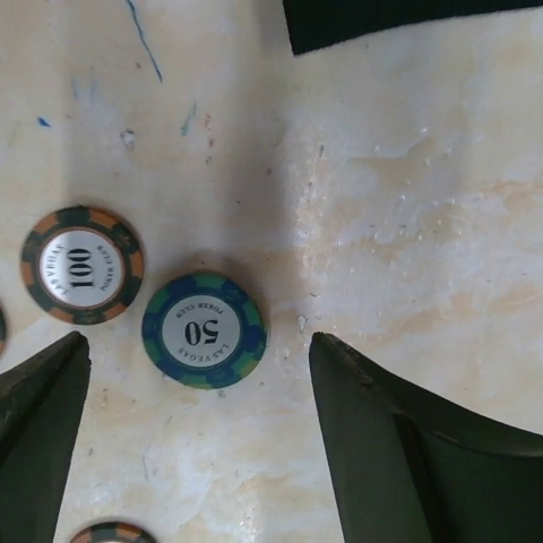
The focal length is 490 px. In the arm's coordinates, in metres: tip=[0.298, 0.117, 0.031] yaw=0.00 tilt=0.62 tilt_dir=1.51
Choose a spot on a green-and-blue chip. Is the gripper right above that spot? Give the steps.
Green-and-blue chip: pixel (203, 327)
Spot straight below the gripper: (201, 323)
Error right in the picture ≈ 0.001 m
Error up in the picture ≈ -0.001 m
Picture right, in the arm's axes = (cos(yaw), sin(yaw)) = (cos(0.00), sin(0.00)) = (1.000, 0.000)
Picture up, in the arm's axes = (-sin(yaw), cos(yaw)) = (0.000, 1.000)
Move = error right * picture right + error up * picture up = 0.001 * (1.000, 0.000) + (-0.001) * (0.000, 1.000) = (0.001, -0.001) m
Target = tip + move = (0.298, 0.117) + (0.001, -0.001) = (0.299, 0.116) m
Distance to move = sqrt(0.001^2 + (-0.001)^2) = 0.001 m
Lined up (within 0.02 m)? 0.001 < 0.02, so yes
